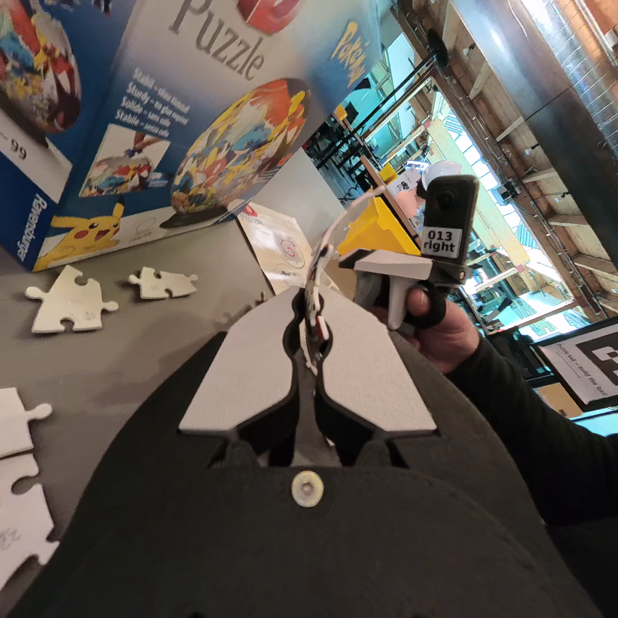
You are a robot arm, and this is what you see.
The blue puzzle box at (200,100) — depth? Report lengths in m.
0.109m
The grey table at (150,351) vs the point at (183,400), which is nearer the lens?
the point at (183,400)
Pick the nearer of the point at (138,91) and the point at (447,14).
the point at (138,91)
